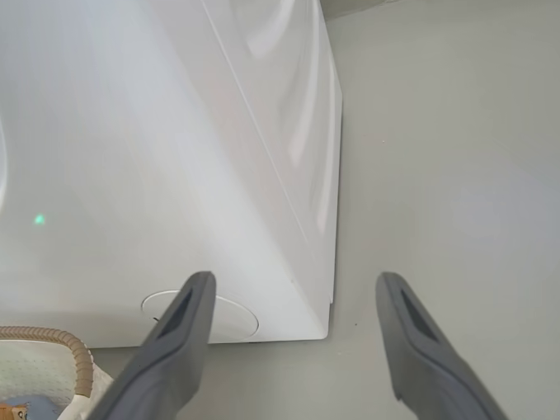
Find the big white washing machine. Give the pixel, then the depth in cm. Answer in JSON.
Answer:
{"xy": [125, 129], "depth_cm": 19.3}

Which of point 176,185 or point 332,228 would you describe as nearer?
point 176,185

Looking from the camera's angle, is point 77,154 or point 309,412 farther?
point 309,412

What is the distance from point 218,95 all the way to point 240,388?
0.945 ft

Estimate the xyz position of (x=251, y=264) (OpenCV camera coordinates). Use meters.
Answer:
(-0.020, 0.037, 0.272)

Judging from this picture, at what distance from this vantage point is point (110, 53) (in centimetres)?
16.3

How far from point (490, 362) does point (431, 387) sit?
30.9 centimetres

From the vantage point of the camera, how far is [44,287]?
33.4 centimetres

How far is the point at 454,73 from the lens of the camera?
1.995 feet

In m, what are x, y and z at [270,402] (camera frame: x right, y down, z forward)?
(-0.009, 0.175, 0.362)

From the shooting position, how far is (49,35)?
6.28 inches

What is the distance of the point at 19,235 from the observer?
0.911 ft

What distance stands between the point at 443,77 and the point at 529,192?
260 millimetres

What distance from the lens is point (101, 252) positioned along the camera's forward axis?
0.919ft

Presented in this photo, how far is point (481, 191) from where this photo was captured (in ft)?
1.457

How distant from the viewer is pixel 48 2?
150 millimetres

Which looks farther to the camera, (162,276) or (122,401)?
(162,276)

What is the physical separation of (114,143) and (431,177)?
38.5 cm
